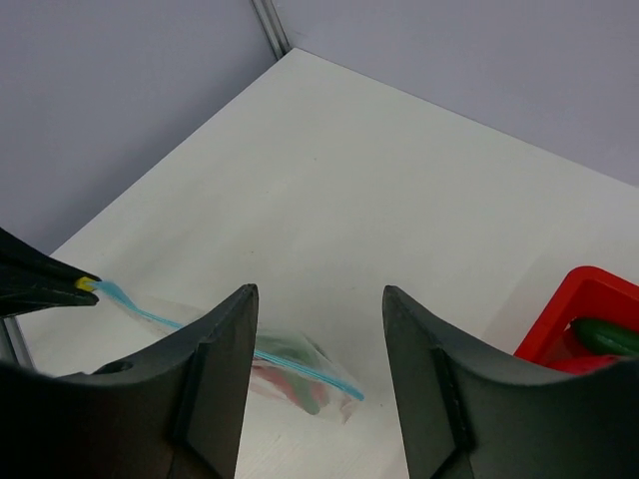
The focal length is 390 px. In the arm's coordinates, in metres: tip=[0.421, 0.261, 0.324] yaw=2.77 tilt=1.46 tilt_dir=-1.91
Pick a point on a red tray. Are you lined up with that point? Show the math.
Red tray: pixel (591, 291)
Spot straight below the gripper: (402, 423)
Offset right in the image ≈ 0.187 m
Offset up in the image ≈ 0.090 m
Image right, in the arm's axes = (cos(yaw), sin(yaw)) = (cos(2.77), sin(2.77)) = (-0.932, 0.363)
Image up, in the arm's axes = (-sin(yaw), cos(yaw)) = (-0.363, -0.932)
Move = offset right · image right + offset up · image up = 0.187 · (-0.932, 0.363) + 0.090 · (-0.363, -0.932) = (-0.207, -0.016) m
Goal = tip + move = (0.421, 0.261) + (-0.207, -0.016) = (0.214, 0.245) m
Length of the move = √((-0.207)² + (-0.016)²) = 0.208 m
Lined up (within 0.02 m)? 0.208 ≥ 0.02, so no
